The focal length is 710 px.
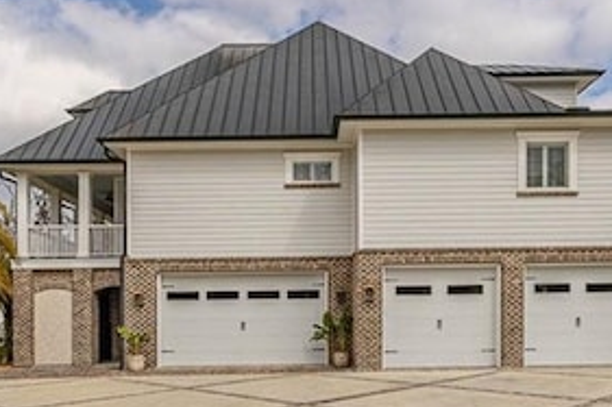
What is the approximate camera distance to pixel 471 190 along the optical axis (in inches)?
666

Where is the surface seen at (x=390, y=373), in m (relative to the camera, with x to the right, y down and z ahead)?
(1.93, 3.85, 16.22)

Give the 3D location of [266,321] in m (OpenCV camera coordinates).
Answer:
(-0.99, 2.95, 17.92)

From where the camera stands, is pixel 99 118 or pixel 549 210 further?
pixel 99 118

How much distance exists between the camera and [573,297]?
16949 mm

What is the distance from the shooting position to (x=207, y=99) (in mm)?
19216

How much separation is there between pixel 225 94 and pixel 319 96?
101 inches

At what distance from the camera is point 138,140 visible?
57.3 feet

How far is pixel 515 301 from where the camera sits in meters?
16.8

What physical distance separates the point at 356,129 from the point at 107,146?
20.8ft

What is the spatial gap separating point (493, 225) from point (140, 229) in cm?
862

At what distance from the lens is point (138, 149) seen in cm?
1781

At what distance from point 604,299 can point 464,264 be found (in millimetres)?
3441

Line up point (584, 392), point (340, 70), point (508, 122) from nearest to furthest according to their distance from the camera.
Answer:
point (584, 392)
point (508, 122)
point (340, 70)

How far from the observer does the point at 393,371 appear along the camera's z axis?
54.3 ft

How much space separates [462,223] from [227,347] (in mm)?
6547

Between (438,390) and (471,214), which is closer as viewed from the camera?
(438,390)

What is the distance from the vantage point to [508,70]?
22.9 m

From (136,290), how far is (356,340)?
5.56 m

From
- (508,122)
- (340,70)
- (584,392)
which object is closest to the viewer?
(584,392)

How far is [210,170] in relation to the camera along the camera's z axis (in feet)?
58.8

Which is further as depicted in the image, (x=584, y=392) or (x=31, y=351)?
(x=31, y=351)

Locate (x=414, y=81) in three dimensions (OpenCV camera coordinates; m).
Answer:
(2.77, -3.11, 18.08)
